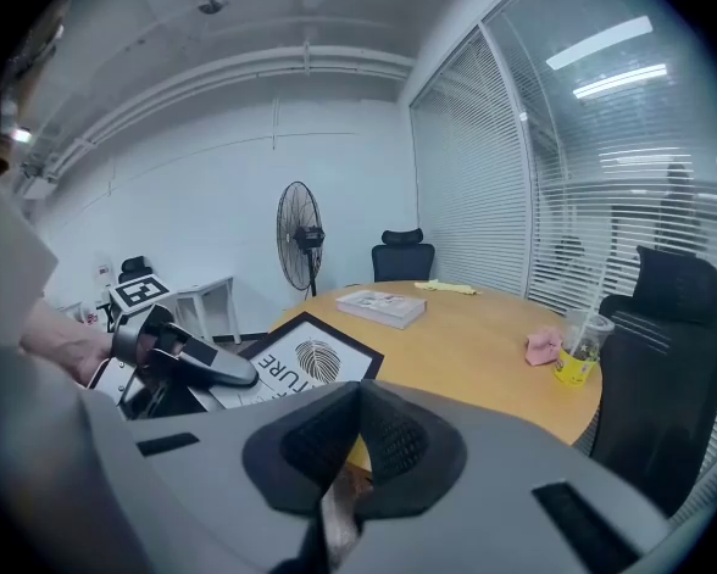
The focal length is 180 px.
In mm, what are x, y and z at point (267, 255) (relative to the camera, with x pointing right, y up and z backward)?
(-919, 321, -1751)

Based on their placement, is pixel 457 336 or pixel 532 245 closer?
pixel 457 336

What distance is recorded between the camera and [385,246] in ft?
5.13

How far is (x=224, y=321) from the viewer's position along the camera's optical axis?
70.32 inches

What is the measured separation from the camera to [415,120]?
1.39 metres

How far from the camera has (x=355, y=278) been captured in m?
1.90

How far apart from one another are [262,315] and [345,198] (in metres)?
1.50

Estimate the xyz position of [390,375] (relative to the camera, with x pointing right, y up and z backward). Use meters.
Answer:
(0.059, -0.164, -0.315)

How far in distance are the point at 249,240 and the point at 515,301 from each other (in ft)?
6.96

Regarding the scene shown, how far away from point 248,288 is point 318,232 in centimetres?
105.6

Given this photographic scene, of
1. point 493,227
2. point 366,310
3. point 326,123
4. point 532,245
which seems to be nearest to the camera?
point 366,310

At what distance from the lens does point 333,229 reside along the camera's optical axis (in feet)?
5.85

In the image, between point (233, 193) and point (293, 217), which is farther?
point (233, 193)

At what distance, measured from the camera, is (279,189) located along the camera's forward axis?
1.64 m

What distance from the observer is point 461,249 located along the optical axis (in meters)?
1.14

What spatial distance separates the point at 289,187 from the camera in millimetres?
1247

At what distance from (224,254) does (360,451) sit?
211.4 centimetres

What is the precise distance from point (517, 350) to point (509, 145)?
3.249 feet

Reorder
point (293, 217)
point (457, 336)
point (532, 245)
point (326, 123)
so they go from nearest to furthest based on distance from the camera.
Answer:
point (457, 336) < point (532, 245) < point (293, 217) < point (326, 123)

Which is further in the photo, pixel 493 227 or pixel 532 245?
pixel 493 227

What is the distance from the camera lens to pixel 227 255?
5.518ft

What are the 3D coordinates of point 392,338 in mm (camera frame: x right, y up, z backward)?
(84, -129, -447)

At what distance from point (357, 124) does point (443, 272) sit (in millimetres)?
1765
